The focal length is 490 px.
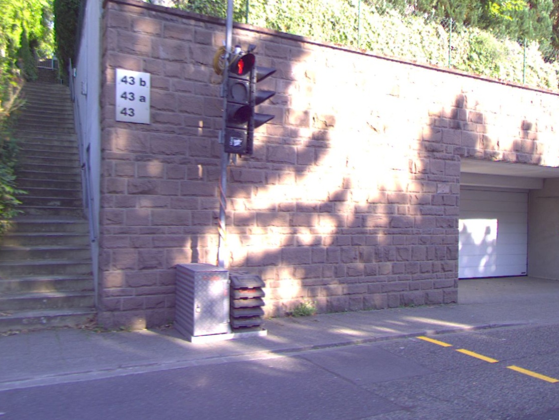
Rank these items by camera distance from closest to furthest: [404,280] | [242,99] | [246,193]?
[242,99]
[246,193]
[404,280]

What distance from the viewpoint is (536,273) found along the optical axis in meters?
12.4

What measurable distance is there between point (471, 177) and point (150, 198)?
8246 mm

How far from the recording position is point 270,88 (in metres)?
6.83

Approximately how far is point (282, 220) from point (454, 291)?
3.88m

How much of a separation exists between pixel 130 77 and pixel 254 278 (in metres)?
2.81

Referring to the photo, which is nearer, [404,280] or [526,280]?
[404,280]

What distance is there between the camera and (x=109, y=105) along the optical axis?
5.83 metres

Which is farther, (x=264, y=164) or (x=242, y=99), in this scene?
(x=264, y=164)

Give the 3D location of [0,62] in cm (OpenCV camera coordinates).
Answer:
(-345, -174, 602)

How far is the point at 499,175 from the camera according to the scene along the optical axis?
39.4 feet

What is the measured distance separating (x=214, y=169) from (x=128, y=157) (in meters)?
1.11

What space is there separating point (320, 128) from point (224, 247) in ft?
7.35

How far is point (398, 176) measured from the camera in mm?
7928

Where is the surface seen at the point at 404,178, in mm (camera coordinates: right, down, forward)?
(2042, -489, 8010)

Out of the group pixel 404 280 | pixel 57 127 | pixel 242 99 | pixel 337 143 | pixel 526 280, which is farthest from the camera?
pixel 57 127

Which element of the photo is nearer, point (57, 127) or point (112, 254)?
point (112, 254)

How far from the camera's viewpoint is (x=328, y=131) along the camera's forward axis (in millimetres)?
7340

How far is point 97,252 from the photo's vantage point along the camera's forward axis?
584 centimetres

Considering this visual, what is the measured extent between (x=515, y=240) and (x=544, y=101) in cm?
445

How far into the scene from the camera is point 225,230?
6.52m

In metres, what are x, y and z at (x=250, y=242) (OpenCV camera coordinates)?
(-0.40, 0.42, 6.68)

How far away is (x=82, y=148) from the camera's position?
344 inches
